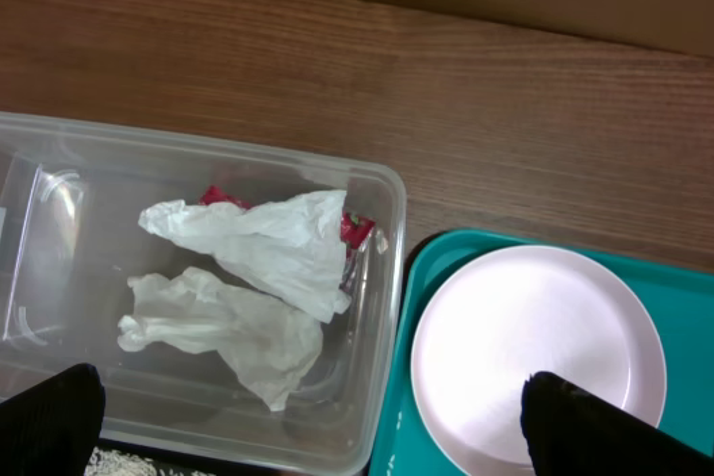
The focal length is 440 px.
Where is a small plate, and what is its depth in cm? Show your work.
Pixel: (532, 313)
Edges: (416, 400), (645, 311)
Span in the image = √((645 - 416)² + (400 - 311)²) = 246 px
True span ≈ 18.4 cm
Distance from the camera = focal length × true span / span in the image = 440 × 18.4 / 246 = 32.9 cm
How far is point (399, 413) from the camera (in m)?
0.350
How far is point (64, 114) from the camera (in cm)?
39.1
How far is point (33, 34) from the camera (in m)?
0.400
